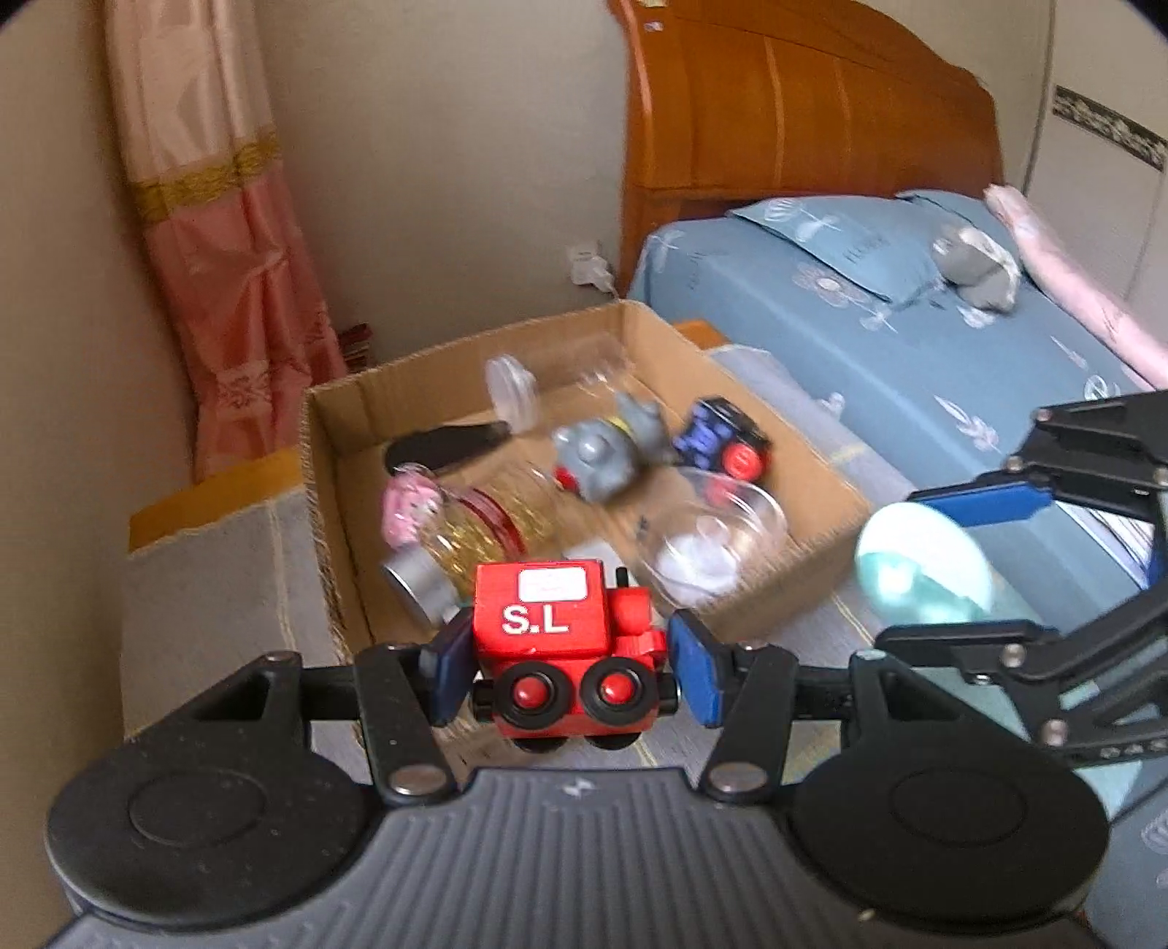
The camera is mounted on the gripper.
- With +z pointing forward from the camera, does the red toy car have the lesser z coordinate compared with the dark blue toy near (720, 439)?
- Yes
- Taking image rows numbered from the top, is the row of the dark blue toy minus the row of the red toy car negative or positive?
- Negative
